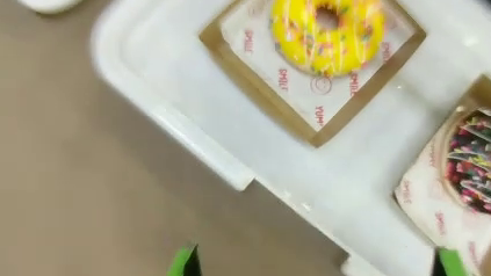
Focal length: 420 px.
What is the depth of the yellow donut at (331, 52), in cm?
34.4
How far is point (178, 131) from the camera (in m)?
0.311
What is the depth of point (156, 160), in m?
0.333
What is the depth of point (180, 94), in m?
0.333
